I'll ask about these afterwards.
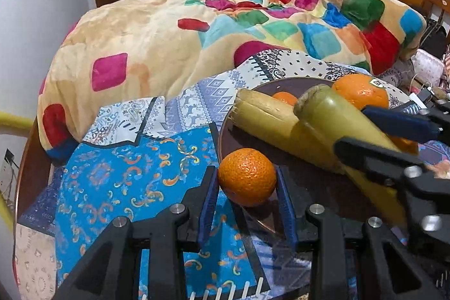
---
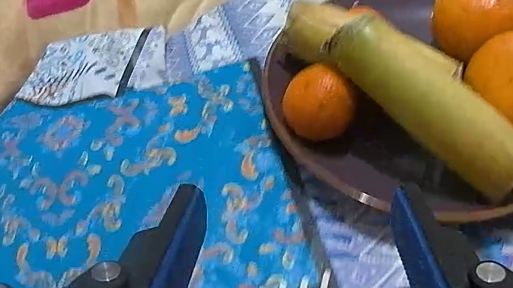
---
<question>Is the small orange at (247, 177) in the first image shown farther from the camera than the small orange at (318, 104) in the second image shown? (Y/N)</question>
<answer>N</answer>
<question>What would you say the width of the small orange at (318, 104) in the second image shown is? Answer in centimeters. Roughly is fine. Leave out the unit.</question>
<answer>3</answer>
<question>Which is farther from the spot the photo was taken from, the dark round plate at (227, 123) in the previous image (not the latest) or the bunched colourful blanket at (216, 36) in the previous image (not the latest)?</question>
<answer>bunched colourful blanket</answer>
